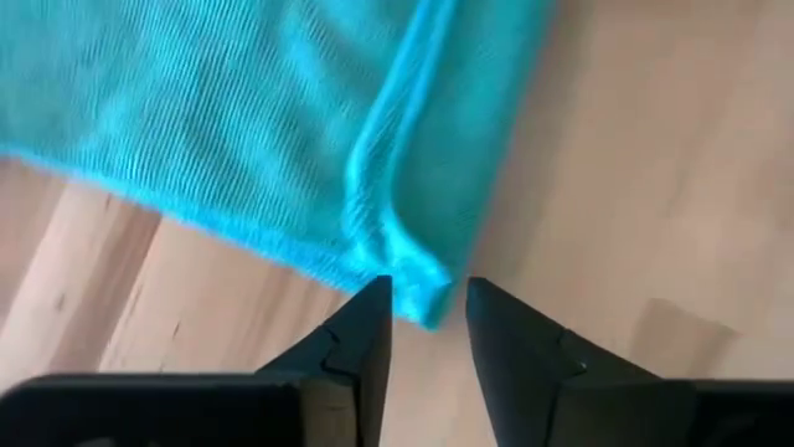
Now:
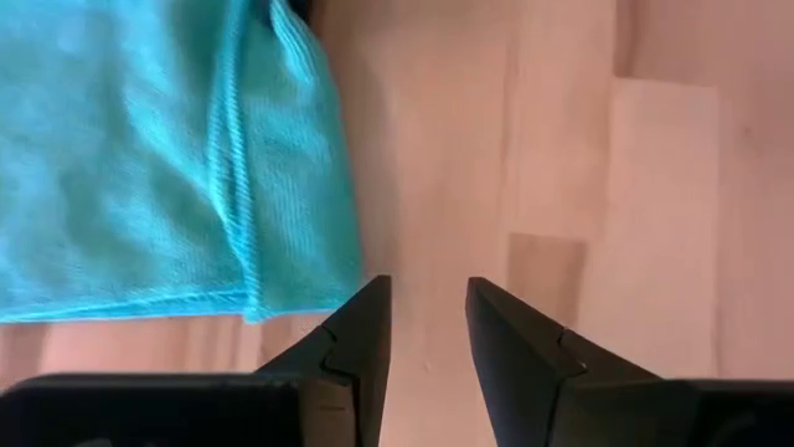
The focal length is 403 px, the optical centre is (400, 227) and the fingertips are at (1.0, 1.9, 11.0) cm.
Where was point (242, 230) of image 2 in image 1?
[364, 200]
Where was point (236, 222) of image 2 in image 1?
[363, 191]
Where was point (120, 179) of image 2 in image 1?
[253, 91]
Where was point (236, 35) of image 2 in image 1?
out of view
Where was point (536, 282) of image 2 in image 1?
[661, 355]
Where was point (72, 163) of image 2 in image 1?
[214, 56]
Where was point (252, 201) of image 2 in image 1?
[392, 180]
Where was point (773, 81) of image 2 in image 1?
out of view
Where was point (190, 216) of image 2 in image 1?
[308, 160]
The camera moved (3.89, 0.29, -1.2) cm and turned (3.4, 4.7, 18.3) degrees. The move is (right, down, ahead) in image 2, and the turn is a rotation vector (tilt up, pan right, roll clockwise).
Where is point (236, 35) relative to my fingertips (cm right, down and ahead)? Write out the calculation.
Match in image 1: out of view, so can't triangulate
Depth by eye ≈ 15.0 cm
Right of the camera = (x - centre x) × depth / focal length = (236 - 400) × 15.0 / 403 = -6.1 cm
Down from the camera = (y - centre y) × depth / focal length = (35 - 227) × 15.0 / 403 = -7.1 cm
Offset = (right, down, depth) - fingertips = (-6.1, -7.1, 15.0) - (1.0, 1.9, 11.0) = (-7.1, -9.0, 4.0) cm
If I closed now, would that point be between the fingertips? no
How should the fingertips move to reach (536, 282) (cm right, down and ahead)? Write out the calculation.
Match in image 1: (661, 355)
Lens distortion: small
Corrected for the turn = (661, 355) rotated by (-3.4, -4.7, -18.3) degrees = (649, 293)
Disparity in x = 649 - 536 = 113 px
Pixels from centre = 649 - 400 = 249 px
Depth = (focal length × move right - pixels from centre × move ahead) / disparity = (403 × 3.89 - 249 × (-1.2)) / 113 = (1567.67 - (-298.8)) / 113 = 1866.47 / 113 = 16.5 cm
Right of the camera = (x - centre x) × depth / focal length = (536 - 400) × 16.5 / 403 = 5.6 cm
Down from the camera = (y - centre y) × depth / focal length = (282 - 227) × 16.5 / 403 = 2.3 cm
Offset = (right, down, depth) - fingertips = (5.6, 2.3, 16.5) - (1.0, 1.9, 11.0) = (4.6, 0.4, 5.5) cm
If I closed now, would that point be between the fingertips? no
